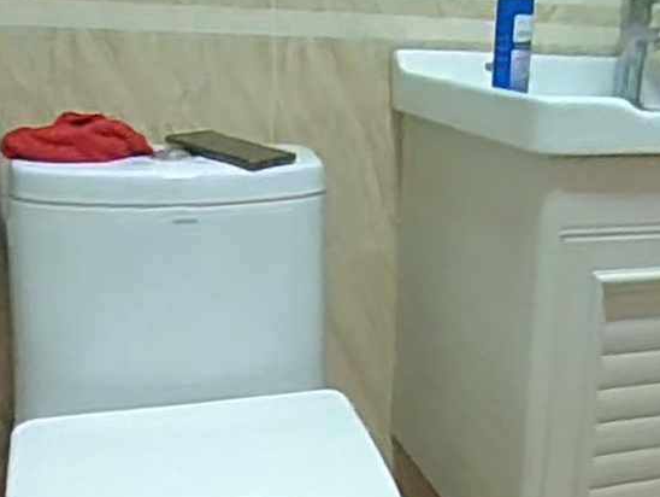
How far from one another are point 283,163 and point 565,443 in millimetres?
441

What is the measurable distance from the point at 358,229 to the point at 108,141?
382mm

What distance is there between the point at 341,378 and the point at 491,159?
0.48 m

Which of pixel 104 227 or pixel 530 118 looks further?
pixel 104 227

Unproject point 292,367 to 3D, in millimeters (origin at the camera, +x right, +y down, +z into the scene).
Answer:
(-44, 144, 1138)

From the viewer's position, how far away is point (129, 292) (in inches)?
42.73

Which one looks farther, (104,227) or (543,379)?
(104,227)

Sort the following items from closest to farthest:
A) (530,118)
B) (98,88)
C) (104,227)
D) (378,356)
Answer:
(530,118), (104,227), (98,88), (378,356)

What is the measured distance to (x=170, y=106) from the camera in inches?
47.64

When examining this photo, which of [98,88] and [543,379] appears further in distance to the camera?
[98,88]

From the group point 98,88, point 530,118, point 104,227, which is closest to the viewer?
point 530,118

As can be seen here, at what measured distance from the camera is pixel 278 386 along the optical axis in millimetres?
1140

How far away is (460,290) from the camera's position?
3.617 ft

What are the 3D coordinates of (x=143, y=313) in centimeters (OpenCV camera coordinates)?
(-20.9, 7.4, 109.6)

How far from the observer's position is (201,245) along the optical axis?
108.7 centimetres

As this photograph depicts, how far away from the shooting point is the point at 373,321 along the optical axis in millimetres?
1339

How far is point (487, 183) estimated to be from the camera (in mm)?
1017

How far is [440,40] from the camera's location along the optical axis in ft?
4.02

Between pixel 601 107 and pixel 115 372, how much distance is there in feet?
2.02

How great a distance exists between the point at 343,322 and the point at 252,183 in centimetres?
33.6

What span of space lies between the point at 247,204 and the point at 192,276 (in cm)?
10.5

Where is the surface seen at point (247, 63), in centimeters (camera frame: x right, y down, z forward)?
(-10.3, -23.6, 121.5)

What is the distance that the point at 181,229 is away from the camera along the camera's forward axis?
107.8cm
